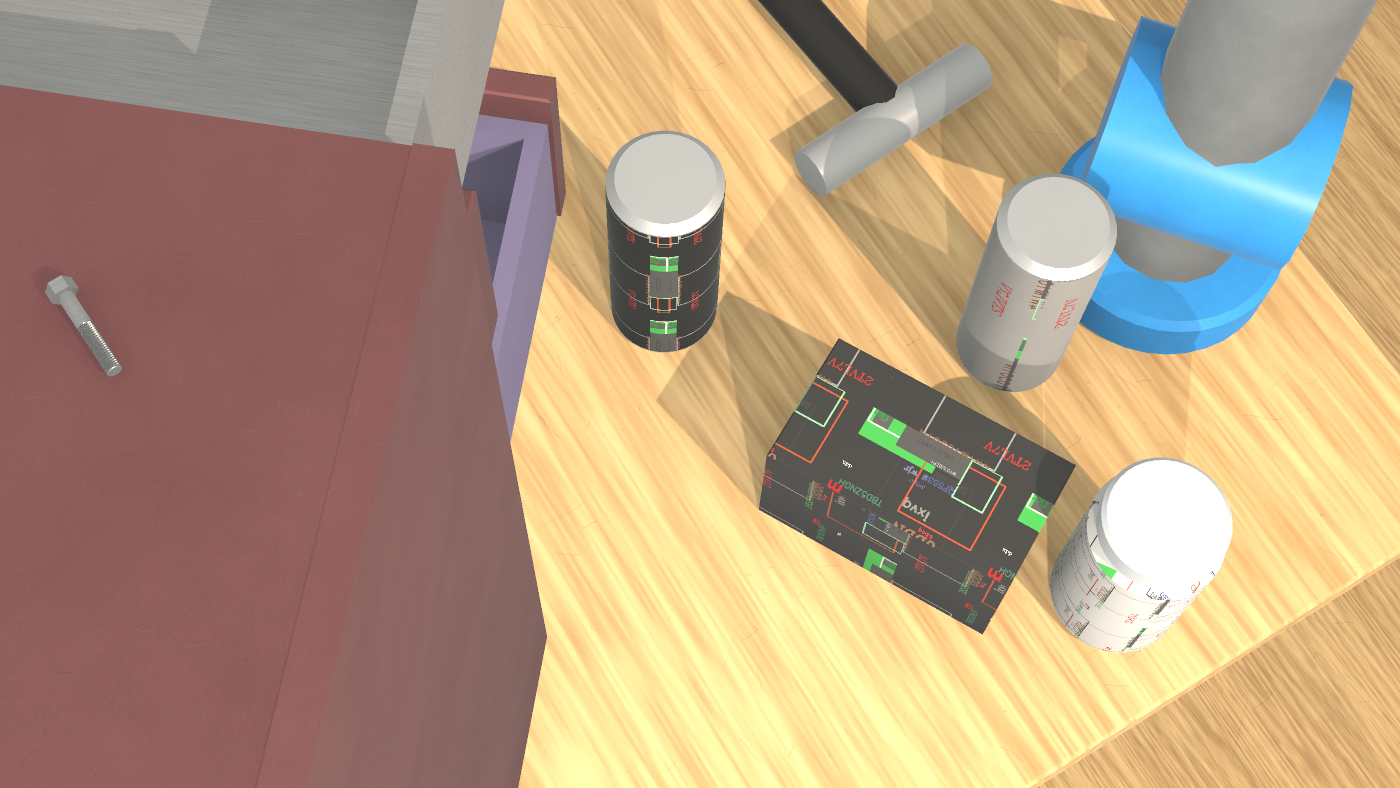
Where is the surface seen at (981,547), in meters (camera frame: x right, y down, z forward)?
(0.124, 0.067, 0.863)

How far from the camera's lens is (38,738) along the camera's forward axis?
0.439m

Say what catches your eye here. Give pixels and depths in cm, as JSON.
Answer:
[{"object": "bolt", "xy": [68, 300], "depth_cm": 47.5}, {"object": "box", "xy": [911, 485], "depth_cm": 87.4}]

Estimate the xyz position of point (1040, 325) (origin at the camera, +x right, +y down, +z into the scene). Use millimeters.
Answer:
(155, -31, 897)

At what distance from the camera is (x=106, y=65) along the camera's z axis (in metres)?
0.632

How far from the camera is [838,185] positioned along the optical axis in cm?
100.5

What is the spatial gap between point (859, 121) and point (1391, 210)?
36.64 inches

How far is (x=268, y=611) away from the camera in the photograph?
1.481 feet

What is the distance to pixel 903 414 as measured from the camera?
0.887m

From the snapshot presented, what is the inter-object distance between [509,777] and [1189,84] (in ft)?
1.367

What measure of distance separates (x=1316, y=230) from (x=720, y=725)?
104.5 cm

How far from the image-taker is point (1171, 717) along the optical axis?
1.580 meters

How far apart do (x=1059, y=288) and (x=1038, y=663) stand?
0.600 ft

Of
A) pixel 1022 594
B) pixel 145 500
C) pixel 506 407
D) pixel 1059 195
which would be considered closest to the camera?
pixel 145 500

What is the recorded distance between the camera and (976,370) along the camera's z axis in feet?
3.164

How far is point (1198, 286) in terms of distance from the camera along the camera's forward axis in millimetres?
960

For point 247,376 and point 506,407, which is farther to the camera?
point 506,407

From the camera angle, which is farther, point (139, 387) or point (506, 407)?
point (506, 407)
